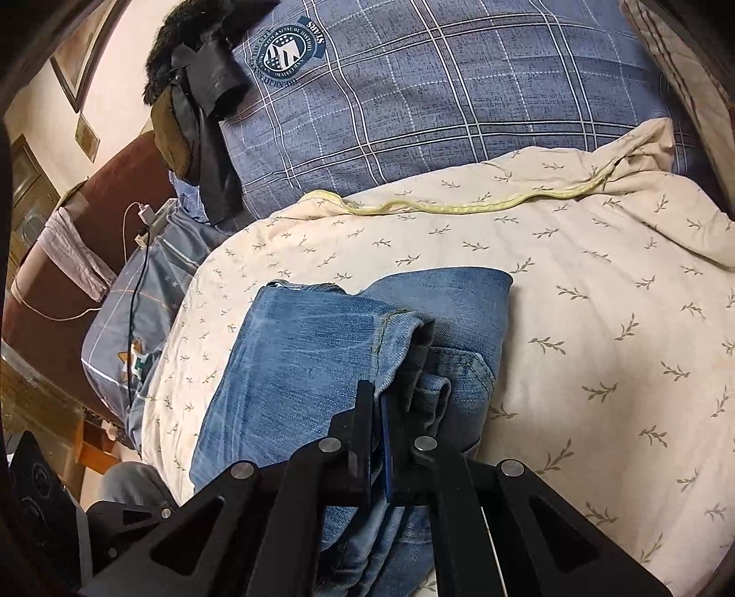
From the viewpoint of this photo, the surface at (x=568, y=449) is 121 millimetres away.
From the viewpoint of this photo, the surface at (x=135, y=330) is 443 millimetres away.
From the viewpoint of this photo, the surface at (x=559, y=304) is 177 millimetres away.
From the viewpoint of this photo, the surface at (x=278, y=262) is 401 millimetres away.
